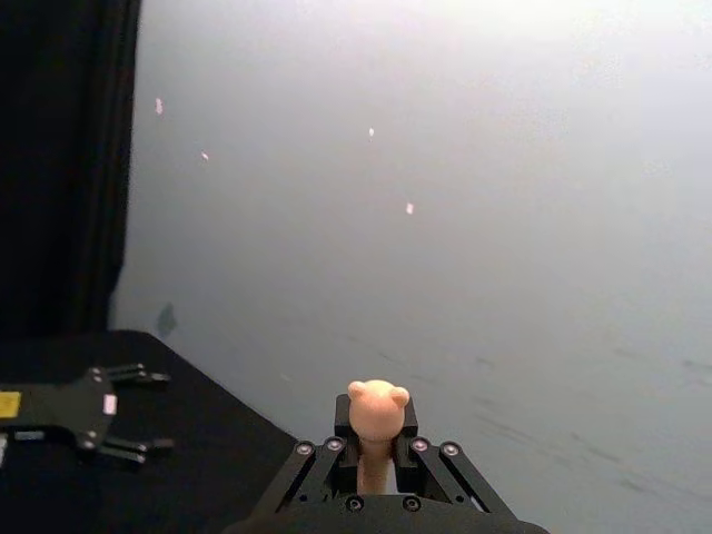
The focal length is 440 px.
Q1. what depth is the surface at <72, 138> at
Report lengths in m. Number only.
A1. 0.855

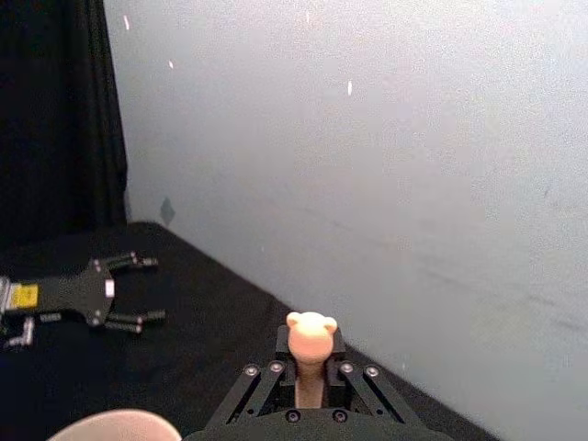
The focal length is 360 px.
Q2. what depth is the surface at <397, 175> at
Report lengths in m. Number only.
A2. 0.436

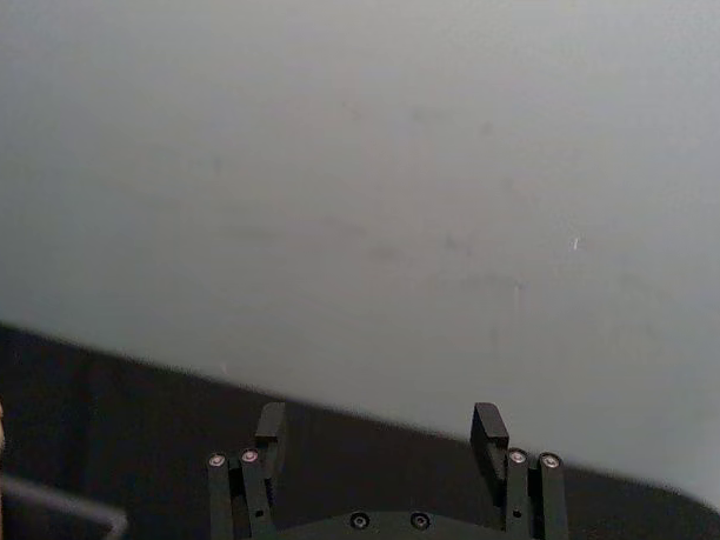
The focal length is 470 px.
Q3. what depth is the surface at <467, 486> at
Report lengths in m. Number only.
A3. 0.393

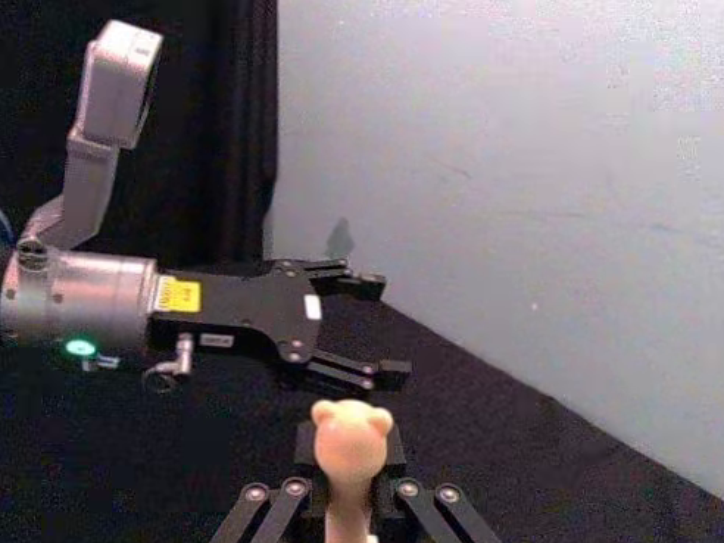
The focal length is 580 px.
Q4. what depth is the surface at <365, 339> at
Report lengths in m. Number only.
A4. 0.635

